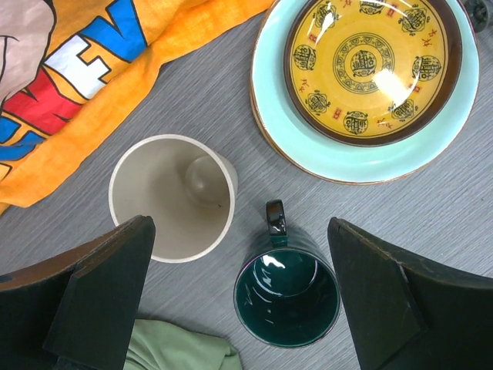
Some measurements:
**If a strip of tape covers one side edge of the picture far enough to hide the dark teal mug at pixel 286,289 but not the beige cup at pixel 170,179, which edge is it on: right or left?
a. right
b. left**
a

**In a horizontally flipped copy of this image, which side of the dark teal mug at pixel 286,289 would the beige cup at pixel 170,179 be on, right or left?
a. left
b. right**
b

**If you convert top-origin pixel y to y-up coordinates using y' = height - y, which has the smaller y', the dark teal mug at pixel 286,289 or the beige cup at pixel 170,179?
a. the beige cup
b. the dark teal mug**
b

